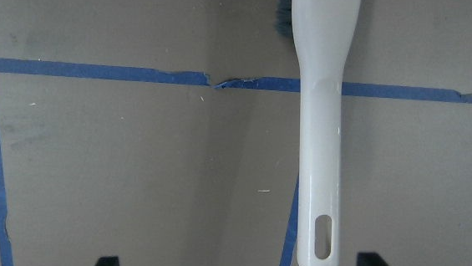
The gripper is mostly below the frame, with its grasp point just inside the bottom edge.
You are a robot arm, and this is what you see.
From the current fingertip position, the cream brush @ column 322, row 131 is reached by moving 5.4 centimetres right, 4.7 centimetres up and 6.8 centimetres forward.
